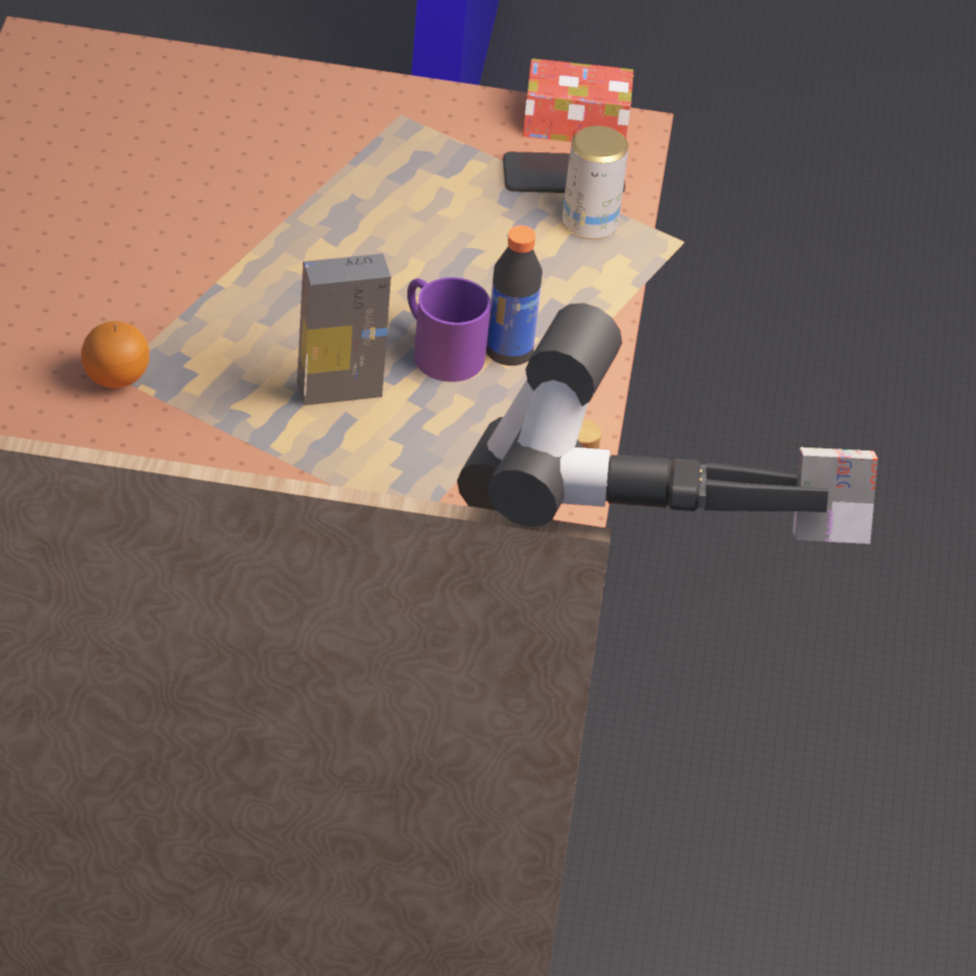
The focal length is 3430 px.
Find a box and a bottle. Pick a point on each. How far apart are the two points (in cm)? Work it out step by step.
Box: at (576, 99), depth: about 408.3 cm
Bottle: at (514, 300), depth: about 376.2 cm
Gap in the image plane: about 26.8 cm
Depth gap = 408.3 - 376.2 = 32.1 cm
Straight-line distance = sqrt(gap in the image plane^2 + depth gap^2) = sqrt(26.8^2 + 32.1^2) = 41.8 cm
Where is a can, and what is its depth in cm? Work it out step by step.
Location: (594, 182)
Edge pixels: (587, 238), (602, 126)
Apparent size = sqrt((602 - 587)^2 + (238 - 126)^2) = 113 px
True size: about 13.3 cm
Distance from the camera = focal length * true size / apparent size = 3430 * 13.3 / 113 = 403.7 cm
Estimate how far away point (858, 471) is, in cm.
336.5
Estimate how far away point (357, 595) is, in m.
3.51
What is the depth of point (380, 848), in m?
3.78
